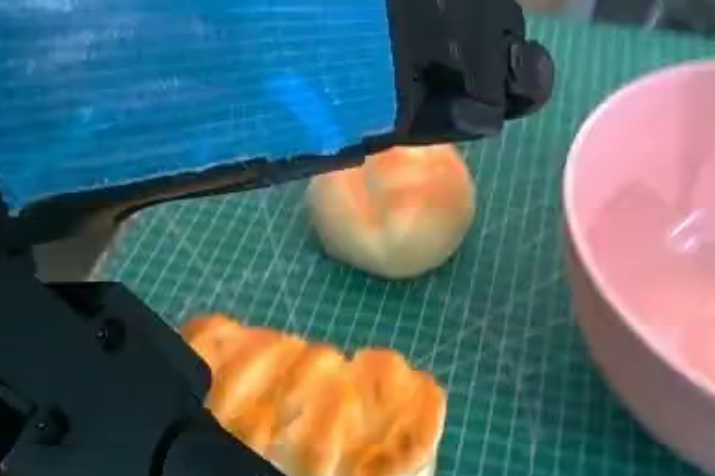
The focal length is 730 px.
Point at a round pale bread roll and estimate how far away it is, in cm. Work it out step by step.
Position in the image: (393, 215)
Edges: (323, 242), (472, 186)
Size in the image = √((472 − 323)² + (242 − 186)²) = 159 px
Physical size ≈ 7.4 cm
Depth = focal length × physical size / size in the image = 730 × 7.4 / 159 = 34.0 cm
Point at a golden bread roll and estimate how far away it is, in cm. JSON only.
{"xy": [352, 428], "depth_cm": 24.9}
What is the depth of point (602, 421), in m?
0.30
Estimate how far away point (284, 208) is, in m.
0.37
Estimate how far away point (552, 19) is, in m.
0.50
